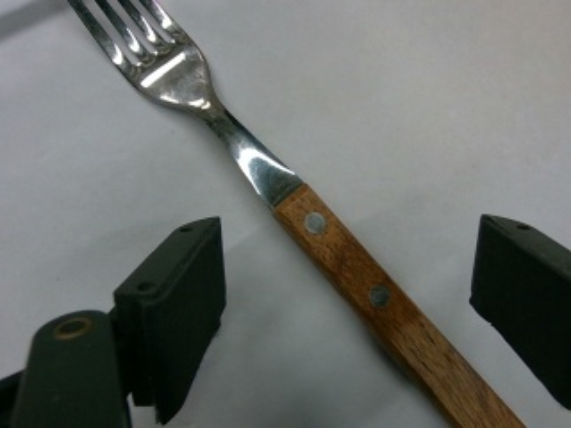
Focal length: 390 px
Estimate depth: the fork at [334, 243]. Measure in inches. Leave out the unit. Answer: 4.2
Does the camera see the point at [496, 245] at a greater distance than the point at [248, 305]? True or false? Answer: False
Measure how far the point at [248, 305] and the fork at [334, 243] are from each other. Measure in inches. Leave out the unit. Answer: 1.2
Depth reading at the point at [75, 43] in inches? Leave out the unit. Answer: 4.9
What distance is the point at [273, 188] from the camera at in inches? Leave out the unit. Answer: 4.4
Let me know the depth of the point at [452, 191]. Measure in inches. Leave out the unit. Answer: 4.8
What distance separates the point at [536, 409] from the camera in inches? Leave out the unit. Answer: 4.4
